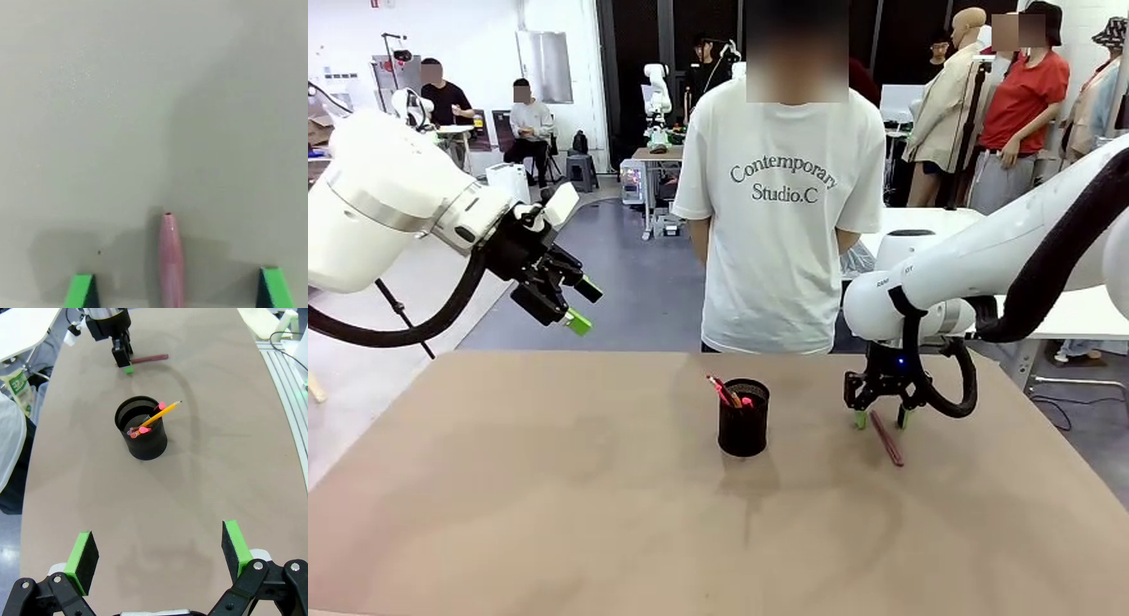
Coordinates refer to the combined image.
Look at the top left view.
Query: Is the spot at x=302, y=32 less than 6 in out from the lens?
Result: Yes
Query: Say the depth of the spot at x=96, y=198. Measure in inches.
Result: 5.4 in
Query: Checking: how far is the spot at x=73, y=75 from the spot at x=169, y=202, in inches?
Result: 2.1 in
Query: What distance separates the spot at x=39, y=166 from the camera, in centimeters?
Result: 13.4 cm
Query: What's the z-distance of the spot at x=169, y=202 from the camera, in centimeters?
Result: 13.7 cm
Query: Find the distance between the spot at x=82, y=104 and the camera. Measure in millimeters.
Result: 126 mm
